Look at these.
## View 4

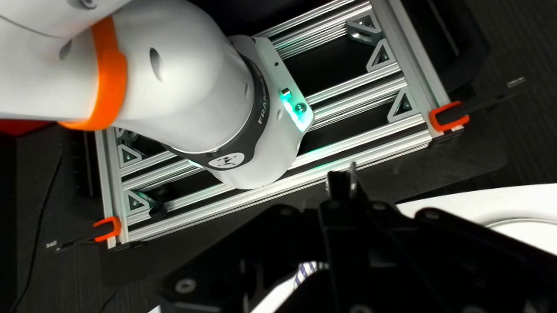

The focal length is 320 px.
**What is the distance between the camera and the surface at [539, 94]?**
It's 102.6 centimetres away.

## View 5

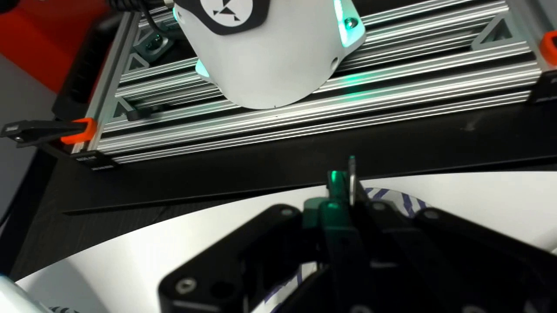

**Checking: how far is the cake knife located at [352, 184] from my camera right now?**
It's about 14.9 centimetres away.

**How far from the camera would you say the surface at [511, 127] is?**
I'd say 27.1 centimetres.

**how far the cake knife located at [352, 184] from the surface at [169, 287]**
Estimated: 9.3 centimetres.

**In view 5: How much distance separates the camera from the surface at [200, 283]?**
The depth is 8.6 centimetres.

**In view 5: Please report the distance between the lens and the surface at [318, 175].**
Maybe 30.5 centimetres.

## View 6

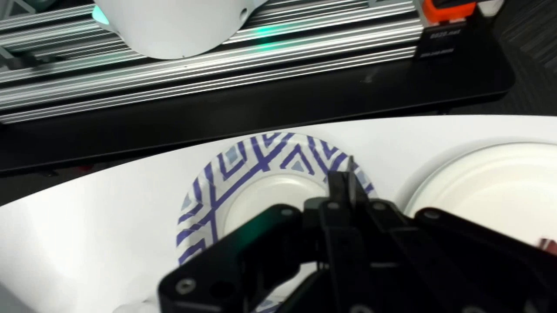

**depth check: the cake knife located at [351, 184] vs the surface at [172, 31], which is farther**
My answer is the surface at [172, 31].

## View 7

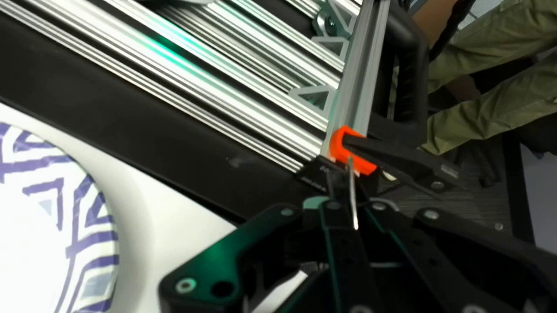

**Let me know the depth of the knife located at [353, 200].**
The depth is 13.9 centimetres.

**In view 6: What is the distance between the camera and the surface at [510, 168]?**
I'd estimate 23.9 centimetres.

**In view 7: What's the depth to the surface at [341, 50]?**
That's 30.7 centimetres.

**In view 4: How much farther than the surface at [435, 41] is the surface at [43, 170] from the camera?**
by 119.1 centimetres

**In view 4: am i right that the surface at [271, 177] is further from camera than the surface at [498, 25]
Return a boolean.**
false

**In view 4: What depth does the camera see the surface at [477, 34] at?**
About 39.5 centimetres from the camera.

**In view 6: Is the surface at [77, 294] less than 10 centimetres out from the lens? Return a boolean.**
false

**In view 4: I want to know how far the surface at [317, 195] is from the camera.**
Around 43.9 centimetres.

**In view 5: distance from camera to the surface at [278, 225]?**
About 11.2 centimetres from the camera.

